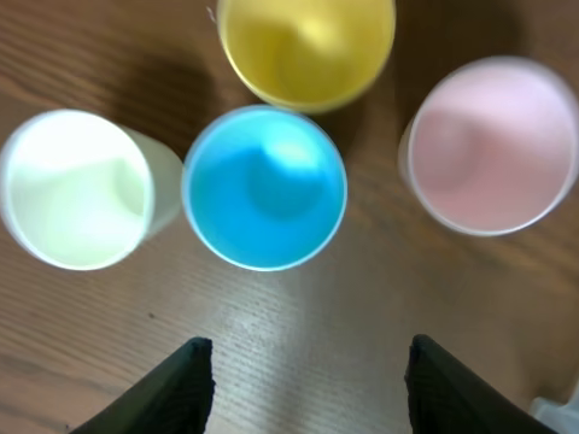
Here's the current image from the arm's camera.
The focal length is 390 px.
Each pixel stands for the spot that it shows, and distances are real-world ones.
The distance from point (251, 246) to point (144, 48) is 15.7 centimeters.
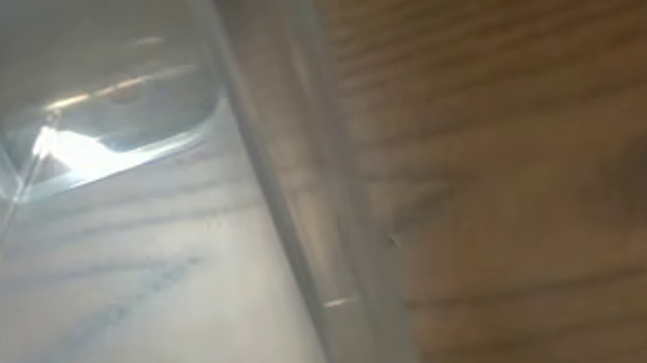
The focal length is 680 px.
The distance from point (466, 19) to point (236, 105) is 6.8 centimeters.
